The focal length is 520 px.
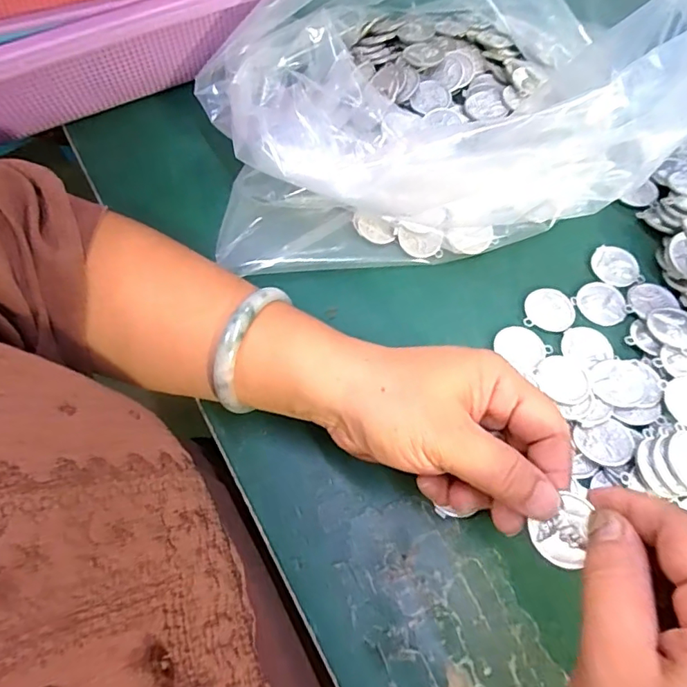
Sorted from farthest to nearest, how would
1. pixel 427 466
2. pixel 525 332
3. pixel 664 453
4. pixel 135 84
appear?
pixel 135 84, pixel 525 332, pixel 664 453, pixel 427 466

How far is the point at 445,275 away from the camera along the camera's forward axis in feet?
1.126

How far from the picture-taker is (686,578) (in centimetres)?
18.4

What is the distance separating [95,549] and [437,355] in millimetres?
156

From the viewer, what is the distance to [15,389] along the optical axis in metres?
0.186

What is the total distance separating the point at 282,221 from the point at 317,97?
3.47 inches

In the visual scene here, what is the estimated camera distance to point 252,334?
25.2 cm

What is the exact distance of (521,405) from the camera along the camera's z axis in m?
0.237

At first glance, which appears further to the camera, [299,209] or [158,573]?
[299,209]

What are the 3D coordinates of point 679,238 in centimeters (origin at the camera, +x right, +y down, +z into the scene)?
(20.7, -6.8, 33.0)

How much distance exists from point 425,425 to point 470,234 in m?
0.161

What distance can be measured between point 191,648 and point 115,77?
13.85 inches

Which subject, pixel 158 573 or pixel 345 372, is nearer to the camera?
pixel 158 573

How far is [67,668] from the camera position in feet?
0.522

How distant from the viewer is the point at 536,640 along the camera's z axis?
0.894 ft

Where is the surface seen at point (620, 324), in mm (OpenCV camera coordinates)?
(171, -15, 334)

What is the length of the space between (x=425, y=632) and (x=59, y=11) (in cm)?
41.1

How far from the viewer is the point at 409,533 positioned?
28.7 centimetres

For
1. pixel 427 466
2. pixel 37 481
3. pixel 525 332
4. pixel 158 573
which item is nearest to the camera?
pixel 37 481

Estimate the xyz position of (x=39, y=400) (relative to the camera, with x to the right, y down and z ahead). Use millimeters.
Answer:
(-115, 20, 191)

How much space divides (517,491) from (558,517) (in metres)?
0.023

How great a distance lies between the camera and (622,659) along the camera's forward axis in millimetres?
178

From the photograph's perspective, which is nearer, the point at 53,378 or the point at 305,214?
the point at 53,378
